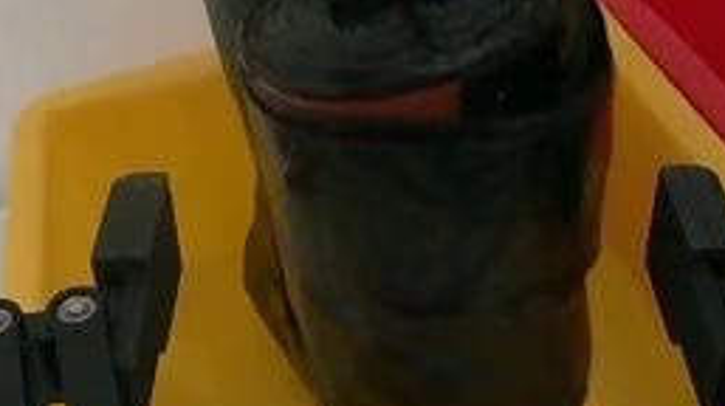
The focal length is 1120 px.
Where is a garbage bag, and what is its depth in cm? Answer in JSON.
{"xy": [427, 83], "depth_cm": 14.3}
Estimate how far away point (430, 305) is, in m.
0.156
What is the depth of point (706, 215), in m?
0.162
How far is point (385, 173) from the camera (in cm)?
14.4
